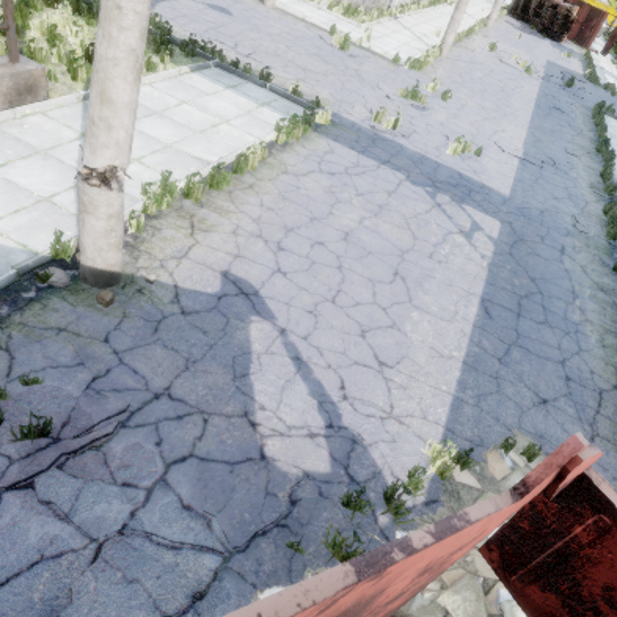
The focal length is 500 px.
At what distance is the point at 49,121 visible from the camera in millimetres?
9449

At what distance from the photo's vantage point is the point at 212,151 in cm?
1019

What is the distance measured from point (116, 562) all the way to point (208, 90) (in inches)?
441

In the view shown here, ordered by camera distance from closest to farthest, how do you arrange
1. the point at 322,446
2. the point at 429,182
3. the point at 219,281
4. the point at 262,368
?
1. the point at 322,446
2. the point at 262,368
3. the point at 219,281
4. the point at 429,182

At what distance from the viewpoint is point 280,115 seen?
1278 centimetres

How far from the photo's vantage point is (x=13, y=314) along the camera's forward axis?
5.98m

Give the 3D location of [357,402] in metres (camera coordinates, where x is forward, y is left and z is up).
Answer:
(6.31, -0.64, -1.21)

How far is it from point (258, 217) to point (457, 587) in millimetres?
6578

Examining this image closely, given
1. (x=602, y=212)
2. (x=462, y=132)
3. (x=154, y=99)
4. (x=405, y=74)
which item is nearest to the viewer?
(x=154, y=99)

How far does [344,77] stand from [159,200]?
1101cm

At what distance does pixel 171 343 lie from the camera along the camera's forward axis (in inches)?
247

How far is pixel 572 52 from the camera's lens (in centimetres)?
4187

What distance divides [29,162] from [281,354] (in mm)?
5214

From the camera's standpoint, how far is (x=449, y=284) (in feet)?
29.6

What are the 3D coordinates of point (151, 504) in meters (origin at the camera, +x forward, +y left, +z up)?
(4.67, 1.43, -1.82)

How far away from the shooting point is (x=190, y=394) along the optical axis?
576 centimetres

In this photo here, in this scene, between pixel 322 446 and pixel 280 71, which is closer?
pixel 322 446

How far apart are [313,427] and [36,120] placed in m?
7.56

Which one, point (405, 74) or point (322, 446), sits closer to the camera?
point (322, 446)

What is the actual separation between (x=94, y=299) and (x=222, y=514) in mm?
3256

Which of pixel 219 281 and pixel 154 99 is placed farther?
pixel 154 99

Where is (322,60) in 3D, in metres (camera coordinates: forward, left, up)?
(17.56, -0.56, 8.38)

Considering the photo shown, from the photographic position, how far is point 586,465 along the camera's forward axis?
93.9 inches
